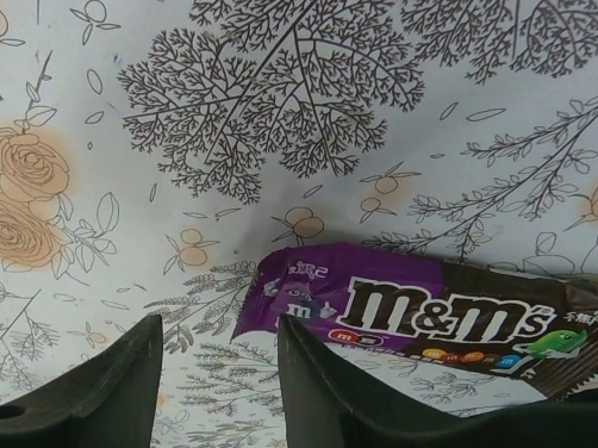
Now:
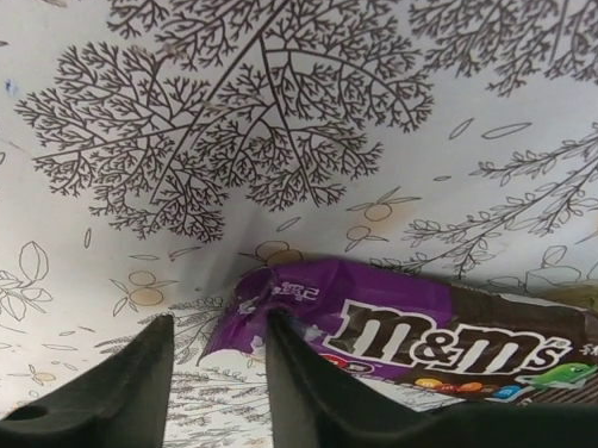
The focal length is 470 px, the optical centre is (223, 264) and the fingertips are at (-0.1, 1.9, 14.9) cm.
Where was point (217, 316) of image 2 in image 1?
[249, 284]
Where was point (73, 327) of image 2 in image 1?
[129, 283]
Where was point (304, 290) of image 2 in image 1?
[315, 269]
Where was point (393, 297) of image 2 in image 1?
[392, 273]
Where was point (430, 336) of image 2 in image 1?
[427, 307]
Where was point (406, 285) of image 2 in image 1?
[402, 262]
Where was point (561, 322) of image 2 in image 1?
[544, 291]
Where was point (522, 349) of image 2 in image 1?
[511, 317]
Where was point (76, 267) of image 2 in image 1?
[140, 220]
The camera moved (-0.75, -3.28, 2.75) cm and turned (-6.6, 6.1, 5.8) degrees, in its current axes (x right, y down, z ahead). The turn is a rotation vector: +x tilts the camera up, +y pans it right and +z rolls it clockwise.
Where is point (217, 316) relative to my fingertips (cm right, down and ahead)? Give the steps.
Same point in image 1: (249, 284)
Lens distortion: small
Corrected for the turn = (249, 284) rotated by (6.6, -6.1, -5.8) degrees = (198, 230)
Shift in y = 230 − 316 = -86 px
Pixels from centre = 230 − 264 = -34 px
Depth = (focal length × move down − pixels from centre × move ahead) ÷ shift = (470 × (-3.28) − (-34) × 2.75) ÷ (-86) = (-1541.6 − (-93.5)) ÷ (-86) = -1448.1 ÷ (-86) = 16.8 cm
Right of the camera = (x − centre x) × depth ÷ focal length = (217 − 223) × 16.8 ÷ 470 = -0.2 cm
Down from the camera = (y − centre y) × depth ÷ focal length = (316 − 264) × 16.8 ÷ 470 = 1.9 cm
From the fingertips = (right, down, depth) − fingertips = (-0.2, 1.9, 16.8) − (-0.1, 1.9, 14.9) = (-0.1, 0.0, 1.9) cm
Between the fingers? maybe
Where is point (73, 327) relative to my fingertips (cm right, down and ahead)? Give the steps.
Same point in image 1: (129, 283)
Lens distortion: small
Corrected for the turn = (129, 283) rotated by (6.6, -6.1, -5.8) degrees = (75, 241)
Shift in y = 241 − 327 = -86 px
Pixels from centre = 241 − 264 = -23 px
Depth = (focal length × move down − pixels from centre × move ahead) ÷ shift = (470 × (-3.28) − (-23) × 2.75) ÷ (-86) = (-1541.6 − (-63.25)) ÷ (-86) = -1478.35 ÷ (-86) = 17.2 cm
Right of the camera = (x − centre x) × depth ÷ focal length = (73 − 223) × 17.2 ÷ 470 = -5.5 cm
Down from the camera = (y − centre y) × depth ÷ focal length = (327 − 264) × 17.2 ÷ 470 = 2.3 cm
From the fingertips = (right, down, depth) − fingertips = (-5.5, 2.3, 17.2) − (-0.1, 1.9, 14.9) = (-5.4, 0.4, 2.3) cm
Between the fingers? no
